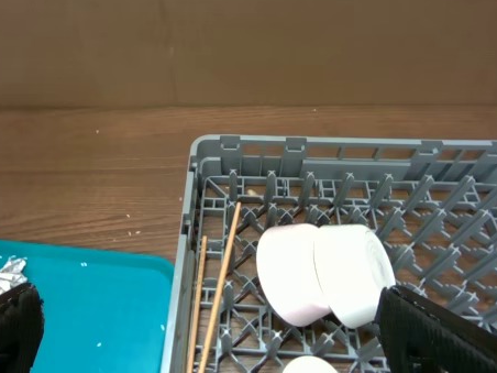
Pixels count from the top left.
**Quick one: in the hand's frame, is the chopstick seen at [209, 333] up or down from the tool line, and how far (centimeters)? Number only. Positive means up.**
-26.3

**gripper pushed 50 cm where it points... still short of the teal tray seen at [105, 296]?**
No

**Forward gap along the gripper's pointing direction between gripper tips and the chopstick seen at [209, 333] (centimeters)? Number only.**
22.1

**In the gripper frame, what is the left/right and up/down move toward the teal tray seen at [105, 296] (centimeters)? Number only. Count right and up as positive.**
[-14.6, -28.5]

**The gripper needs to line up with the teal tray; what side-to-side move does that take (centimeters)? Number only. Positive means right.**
-14.6

